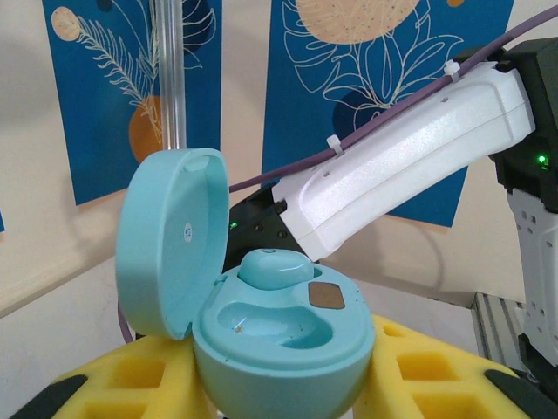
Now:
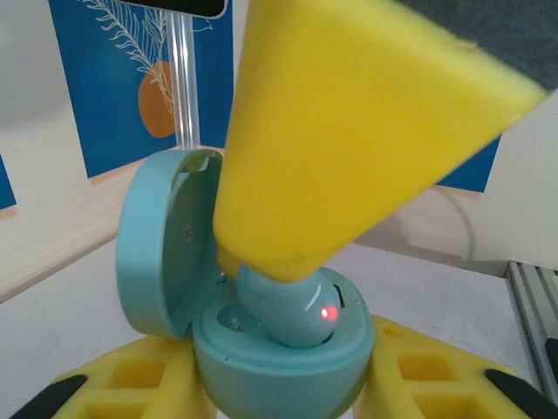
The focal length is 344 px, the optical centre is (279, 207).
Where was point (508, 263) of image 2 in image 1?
[475, 294]
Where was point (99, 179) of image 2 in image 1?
[87, 206]
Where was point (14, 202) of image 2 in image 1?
[3, 229]
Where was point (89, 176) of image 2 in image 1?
[77, 204]
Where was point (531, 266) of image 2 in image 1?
[496, 297]
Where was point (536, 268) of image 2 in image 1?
[500, 299]
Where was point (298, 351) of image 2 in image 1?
moved
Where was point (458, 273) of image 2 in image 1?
[427, 303]
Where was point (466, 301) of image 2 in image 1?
[433, 331]
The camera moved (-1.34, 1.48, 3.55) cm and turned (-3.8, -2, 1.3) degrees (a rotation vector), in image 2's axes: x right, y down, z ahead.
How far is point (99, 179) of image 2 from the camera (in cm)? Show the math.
In image 1: (87, 206)
Lens distortion: small
Without the rotation = (87, 206) rotated by (3.8, 2, -1.3) degrees = (102, 188)
Parallax in y = 188 - 179 = 9 px, too small to triangulate
Depth by eye ≈ 64.7 cm
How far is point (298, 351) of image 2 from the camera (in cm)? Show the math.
In image 1: it moved, so can't triangulate
Depth by eye ≈ 6.7 cm
